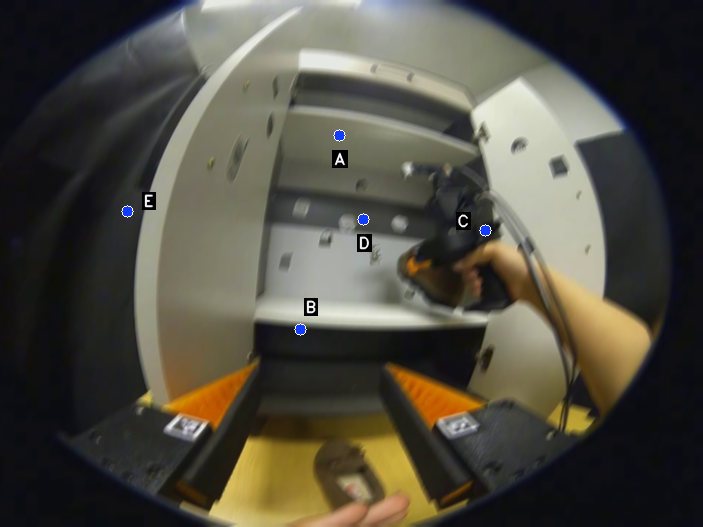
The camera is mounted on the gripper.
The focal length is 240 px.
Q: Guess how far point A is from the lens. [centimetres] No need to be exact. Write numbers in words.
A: Forty-eight centimetres
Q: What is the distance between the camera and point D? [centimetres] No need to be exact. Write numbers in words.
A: Sixty-four centimetres
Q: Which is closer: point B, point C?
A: Point C
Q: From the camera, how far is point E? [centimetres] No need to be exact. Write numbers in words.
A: Forty centimetres
